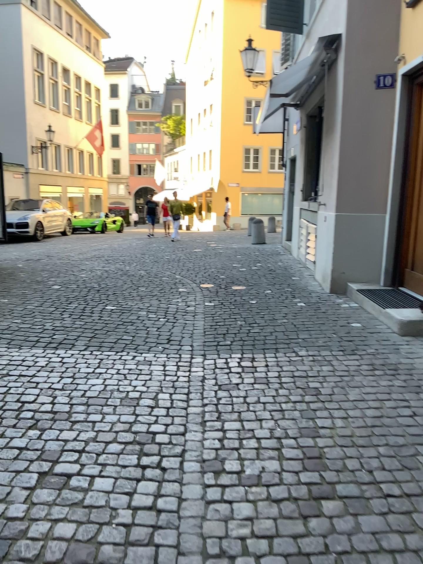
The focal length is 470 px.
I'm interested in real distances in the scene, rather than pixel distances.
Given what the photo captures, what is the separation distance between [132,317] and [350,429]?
275 centimetres

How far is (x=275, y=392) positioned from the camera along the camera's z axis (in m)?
3.02

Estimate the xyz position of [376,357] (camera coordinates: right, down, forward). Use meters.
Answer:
(1.27, 0.62, 3.58)

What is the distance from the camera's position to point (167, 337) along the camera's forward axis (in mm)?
4184

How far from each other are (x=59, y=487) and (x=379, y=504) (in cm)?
133

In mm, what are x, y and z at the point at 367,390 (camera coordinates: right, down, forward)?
(1007, 731, 2998)

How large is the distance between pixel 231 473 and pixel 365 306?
3.27m

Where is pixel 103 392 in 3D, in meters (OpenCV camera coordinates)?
(-0.68, 0.74, 2.98)

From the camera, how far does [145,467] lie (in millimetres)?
2188

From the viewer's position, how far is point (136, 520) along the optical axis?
1.83 m

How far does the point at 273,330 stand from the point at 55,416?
2.27 metres

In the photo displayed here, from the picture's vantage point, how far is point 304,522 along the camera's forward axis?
71.5 inches

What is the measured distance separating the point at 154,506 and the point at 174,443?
1.68 ft

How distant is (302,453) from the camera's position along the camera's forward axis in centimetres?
228

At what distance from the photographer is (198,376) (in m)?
3.31

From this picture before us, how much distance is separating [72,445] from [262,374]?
57.2 inches

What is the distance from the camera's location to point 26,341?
12.8 ft

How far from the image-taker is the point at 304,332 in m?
4.25
